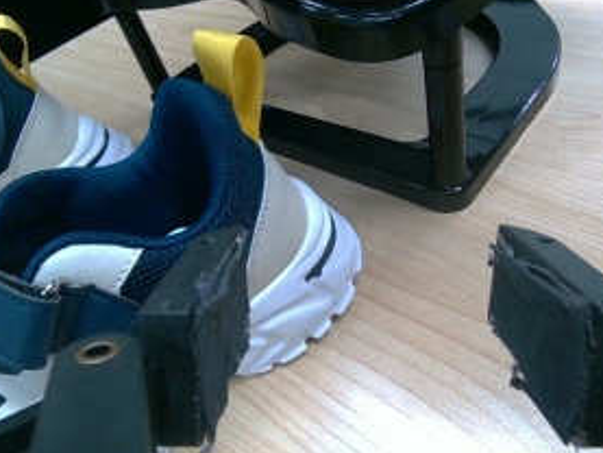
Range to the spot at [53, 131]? 0.277 metres
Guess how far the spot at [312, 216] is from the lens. 0.194 metres
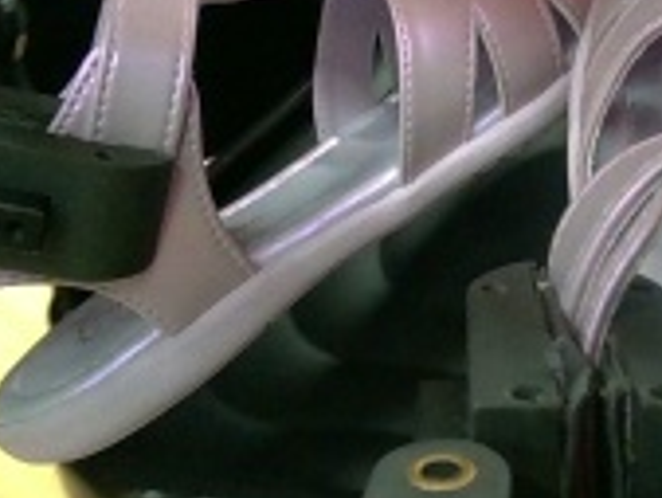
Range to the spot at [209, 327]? 0.171 metres
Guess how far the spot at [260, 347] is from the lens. 0.242 metres
